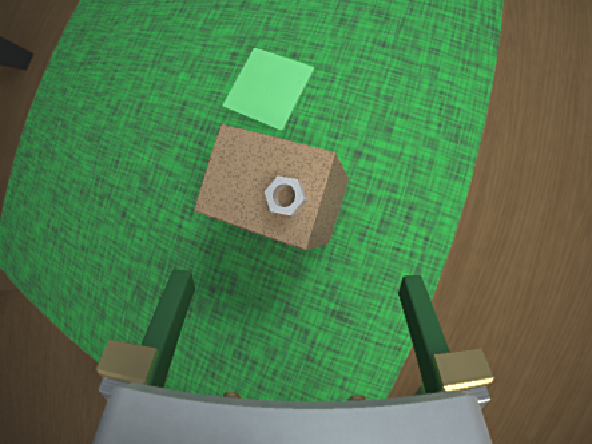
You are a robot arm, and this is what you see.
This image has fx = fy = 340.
Compute the depth of the point at (198, 15) in camera coordinates. Give it in inches. Answer: approx. 12.4 inches
Say whether the box seen at (254, 170) is located less than 4 inches from the camera that shot this. Reply YES or NO. Answer: NO
what depth is the point at (316, 48) at
Give it in inches. Answer: approx. 11.2 inches
